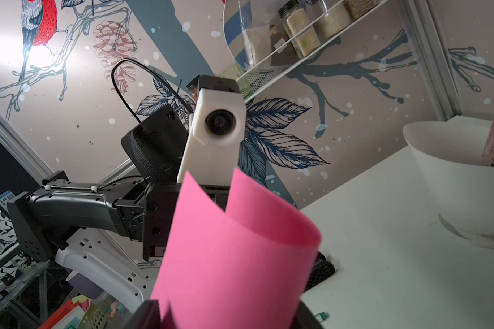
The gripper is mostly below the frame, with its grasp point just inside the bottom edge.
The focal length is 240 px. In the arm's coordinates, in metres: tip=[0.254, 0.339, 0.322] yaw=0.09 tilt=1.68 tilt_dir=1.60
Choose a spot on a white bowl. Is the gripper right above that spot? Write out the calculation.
White bowl: pixel (492, 201)
Where the gripper would land: below the image
Gap right in the image ~ 0.259 m
Gap up in the image ~ 0.202 m
Image right, in the arm's axes = (cos(yaw), sin(yaw)) = (cos(0.09), sin(0.09)) = (0.996, 0.090)
Image up, in the arm's axes = (-sin(yaw), cos(yaw)) = (-0.090, 0.996)
Move = gap right * image right + gap up * image up = 0.259 * (0.996, 0.090) + 0.202 * (-0.090, 0.996) = (0.240, 0.225) m
Goal = tip + move = (0.254, 0.339) + (0.240, 0.225) = (0.494, 0.564) m
Distance to move = sqrt(0.240**2 + 0.225**2) = 0.329 m
Lined up (within 0.02 m)? 0.329 >= 0.02, so no
